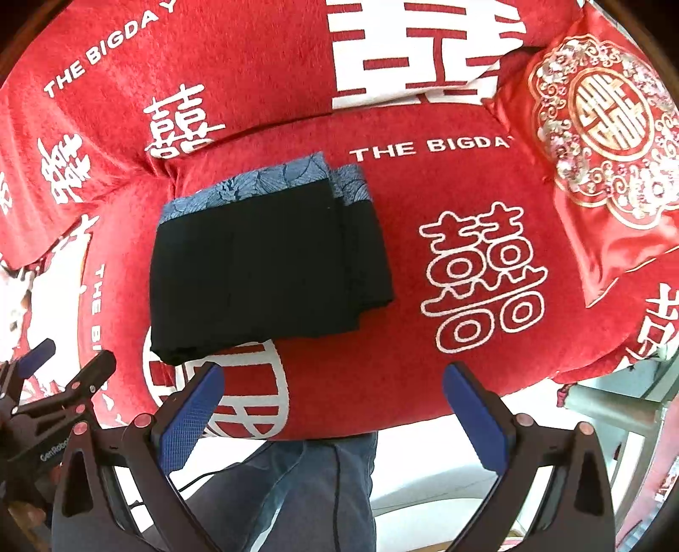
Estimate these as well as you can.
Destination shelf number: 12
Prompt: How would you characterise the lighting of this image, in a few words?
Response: Bright, with some overexposed white areas.

Prompt: Is the camera closer to the surface at (497, 357) than to the surface at (498, 145)? Write 1 for yes and 0 for no.
Response: 1

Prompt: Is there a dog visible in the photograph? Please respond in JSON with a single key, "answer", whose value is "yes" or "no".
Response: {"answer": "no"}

Prompt: how far away is the surface at (230, 126) from the pants @ (263, 268)
Give it in mm.
Response: 286

Prompt: For this image, determine the depth of the pants @ (263, 268). Give it in mm.
Response: 255

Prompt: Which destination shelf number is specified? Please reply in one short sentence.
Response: The destination shelf number is 12.

Prompt: What distance is the surface at (121, 288) from the camera at, in mm?
Response: 368

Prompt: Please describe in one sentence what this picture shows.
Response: A folded black cloth item with a patterned blue-grey edge lies on red fabric decorated with white characters, with dark gripper jaws in the foreground and a person's legs visible at the bottom.

